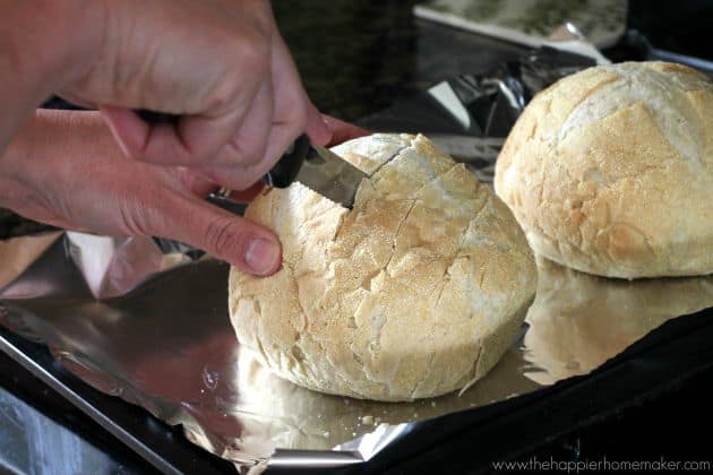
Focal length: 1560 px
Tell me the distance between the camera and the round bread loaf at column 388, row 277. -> 734 mm
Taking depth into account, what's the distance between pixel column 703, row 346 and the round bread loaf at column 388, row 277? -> 159 mm
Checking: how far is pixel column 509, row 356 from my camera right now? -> 782 mm
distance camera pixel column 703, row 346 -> 757 mm
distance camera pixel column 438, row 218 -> 750 mm
